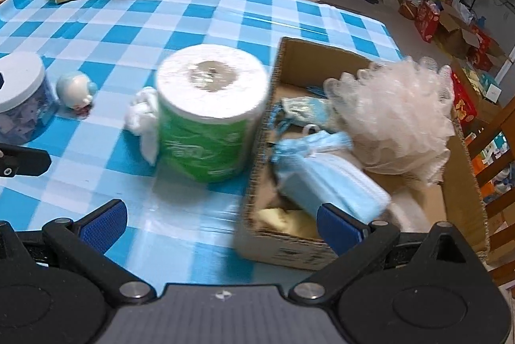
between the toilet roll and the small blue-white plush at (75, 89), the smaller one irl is the small blue-white plush.
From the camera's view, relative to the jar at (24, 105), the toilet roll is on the right.
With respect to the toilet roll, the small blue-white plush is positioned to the left in the frame.
